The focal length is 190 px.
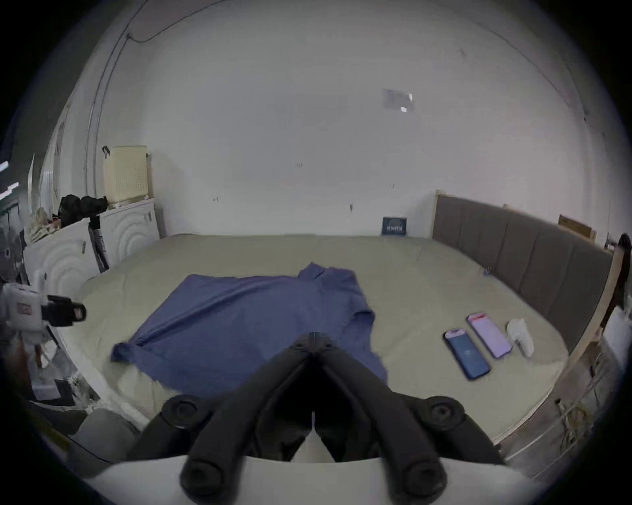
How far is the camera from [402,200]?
3.770 ft

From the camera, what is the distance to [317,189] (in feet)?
3.815

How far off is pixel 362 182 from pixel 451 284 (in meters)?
0.836

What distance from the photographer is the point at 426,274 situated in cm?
64.0

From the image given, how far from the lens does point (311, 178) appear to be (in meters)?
1.141

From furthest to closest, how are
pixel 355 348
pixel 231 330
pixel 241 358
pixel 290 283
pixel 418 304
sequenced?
pixel 290 283, pixel 418 304, pixel 231 330, pixel 355 348, pixel 241 358

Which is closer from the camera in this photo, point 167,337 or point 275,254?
point 167,337

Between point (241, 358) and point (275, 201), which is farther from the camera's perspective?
point (275, 201)

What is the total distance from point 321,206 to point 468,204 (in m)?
0.882

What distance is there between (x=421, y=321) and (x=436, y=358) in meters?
0.122

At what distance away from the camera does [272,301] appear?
510 millimetres

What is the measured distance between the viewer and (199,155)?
1097 millimetres

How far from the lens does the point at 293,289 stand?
55.8cm

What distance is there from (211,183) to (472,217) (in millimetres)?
1634

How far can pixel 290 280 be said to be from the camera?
1.995 ft

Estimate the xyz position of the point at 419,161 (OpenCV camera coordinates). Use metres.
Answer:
(0.703, -0.617, 1.046)

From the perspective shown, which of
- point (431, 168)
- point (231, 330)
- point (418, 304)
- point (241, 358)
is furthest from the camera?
point (431, 168)

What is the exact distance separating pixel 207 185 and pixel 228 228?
14.47 inches

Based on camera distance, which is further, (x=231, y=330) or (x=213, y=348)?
(x=231, y=330)

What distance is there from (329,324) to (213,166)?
4.306 feet

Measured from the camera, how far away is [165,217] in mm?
1287

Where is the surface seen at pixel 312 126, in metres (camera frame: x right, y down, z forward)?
(-0.022, -0.810, 1.019)

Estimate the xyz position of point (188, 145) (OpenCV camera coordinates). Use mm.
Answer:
(-988, -830, 1066)
